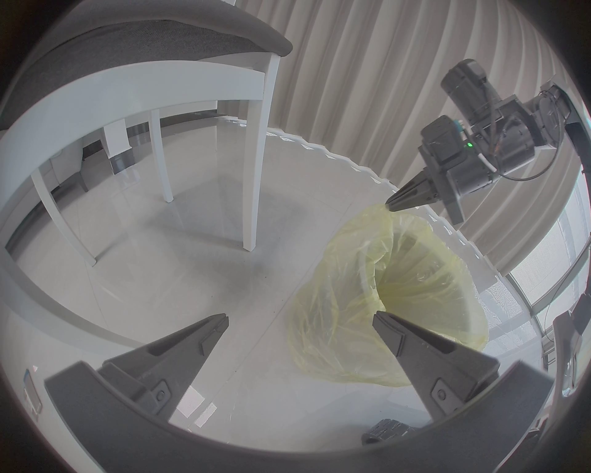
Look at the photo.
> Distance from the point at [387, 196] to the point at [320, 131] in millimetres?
Close to 725 mm.
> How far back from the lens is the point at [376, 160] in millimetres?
It's roughly 1050 mm from the lens.
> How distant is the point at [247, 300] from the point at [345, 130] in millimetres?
Straight line: 1239 mm.
